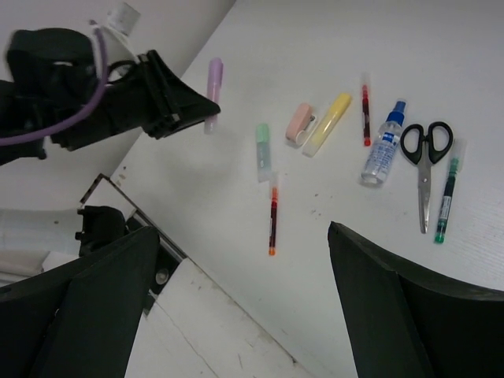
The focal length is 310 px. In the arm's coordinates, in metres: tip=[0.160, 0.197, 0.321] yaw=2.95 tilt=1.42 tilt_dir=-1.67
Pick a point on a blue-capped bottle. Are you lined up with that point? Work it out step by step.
Blue-capped bottle: pixel (375, 172)
Where the gripper would land if it went straight down: (372, 313)
Error right in the image ≈ 0.042 m
Error up in the image ≈ 0.172 m
Image right, in the arm's axes = (cos(yaw), sin(yaw)) = (cos(2.95), sin(2.95)) = (-0.982, 0.190)
Image up, in the arm's axes = (-sin(yaw), cos(yaw)) = (-0.190, -0.982)
Move = error right × image right + error up × image up = 0.042 × (-0.982, 0.190) + 0.172 × (-0.190, -0.982) = (-0.074, -0.161) m
Target = tip + move = (0.160, 0.197) + (-0.074, -0.161) = (0.086, 0.036) m
Distance to move = √((-0.074)² + (-0.161)²) = 0.177 m
Lined up (within 0.02 m)? 0.177 ≥ 0.02, so no
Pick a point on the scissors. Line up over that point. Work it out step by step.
Scissors: pixel (426, 155)
Where the gripper would land if it went straight down: (372, 313)
Error right in the image ≈ 0.110 m
Error up in the image ≈ 0.191 m
Image right, in the arm's axes = (cos(yaw), sin(yaw)) = (cos(2.95), sin(2.95)) = (-0.982, 0.190)
Image up, in the arm's axes = (-sin(yaw), cos(yaw)) = (-0.190, -0.982)
Move = error right × image right + error up × image up = 0.110 × (-0.982, 0.190) + 0.191 × (-0.190, -0.982) = (-0.144, -0.167) m
Target = tip + move = (0.160, 0.197) + (-0.144, -0.167) = (0.016, 0.030) m
Distance to move = √((-0.144)² + (-0.167)²) = 0.221 m
Already lined up (within 0.02 m)? 0.221 ≥ 0.02, so no
